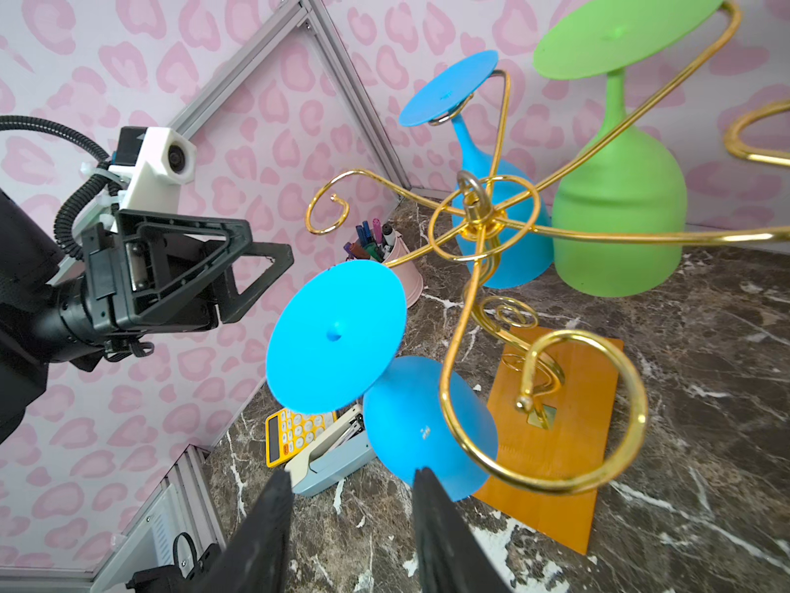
<question>Is the arm lined up on the rack seen at (474, 216), give or take 3.3 centimetres?</question>
<answer>Nope.</answer>
<question>Compute the distance along the gripper's forward axis from the finger tips to the rack seen at (474, 216). (Unit: centimetres)</question>
<answer>11.1 centimetres.</answer>
